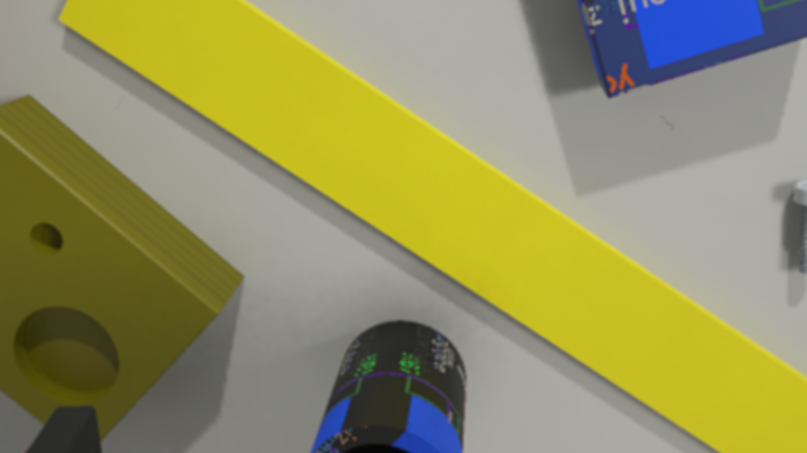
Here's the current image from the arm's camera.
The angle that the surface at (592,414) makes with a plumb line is 90 deg.
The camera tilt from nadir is 20 deg.
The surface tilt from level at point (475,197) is 0 deg.
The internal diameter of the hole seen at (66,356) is 2.5 cm.
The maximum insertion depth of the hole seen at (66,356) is 0.6 cm.
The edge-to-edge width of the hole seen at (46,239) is 0.8 cm.
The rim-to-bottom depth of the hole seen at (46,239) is 0.5 cm.
